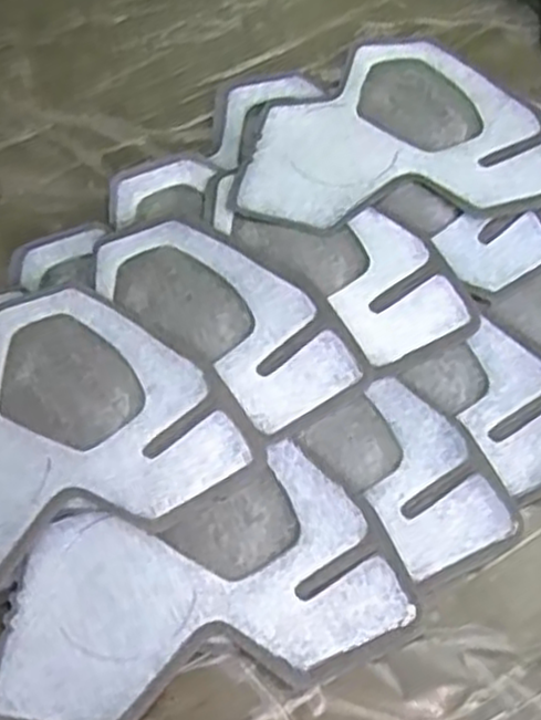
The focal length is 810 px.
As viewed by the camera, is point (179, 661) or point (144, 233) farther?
point (144, 233)

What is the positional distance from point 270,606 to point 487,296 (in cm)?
14.0

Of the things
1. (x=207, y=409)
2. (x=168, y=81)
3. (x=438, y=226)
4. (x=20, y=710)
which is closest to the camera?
(x=20, y=710)

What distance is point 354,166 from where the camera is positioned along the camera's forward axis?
331mm

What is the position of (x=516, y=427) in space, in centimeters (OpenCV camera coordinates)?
(8.7, 2.4, 29.2)

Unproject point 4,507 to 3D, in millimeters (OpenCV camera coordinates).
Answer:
(-89, 49, 272)

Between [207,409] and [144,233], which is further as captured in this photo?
[144,233]

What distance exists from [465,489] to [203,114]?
200mm

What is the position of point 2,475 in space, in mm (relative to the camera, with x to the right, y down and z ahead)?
(-92, 39, 277)

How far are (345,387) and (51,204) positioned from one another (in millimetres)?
151

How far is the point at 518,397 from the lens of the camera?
0.967ft

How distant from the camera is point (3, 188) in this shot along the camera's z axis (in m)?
0.345

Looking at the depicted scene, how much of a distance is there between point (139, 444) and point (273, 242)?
3.75 inches

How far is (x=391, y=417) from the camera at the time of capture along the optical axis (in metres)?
0.292

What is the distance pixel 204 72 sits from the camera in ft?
1.236

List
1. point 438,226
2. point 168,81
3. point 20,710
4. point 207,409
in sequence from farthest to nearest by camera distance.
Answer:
point 168,81 > point 438,226 > point 207,409 > point 20,710

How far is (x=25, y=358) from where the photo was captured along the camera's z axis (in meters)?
0.297

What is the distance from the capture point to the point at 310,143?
339 mm

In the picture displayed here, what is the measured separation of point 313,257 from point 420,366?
0.059m

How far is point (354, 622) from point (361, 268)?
129 millimetres

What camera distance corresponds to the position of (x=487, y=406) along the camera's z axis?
29.4 centimetres

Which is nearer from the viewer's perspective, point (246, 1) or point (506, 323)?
point (506, 323)

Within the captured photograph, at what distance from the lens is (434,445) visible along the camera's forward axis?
286 mm
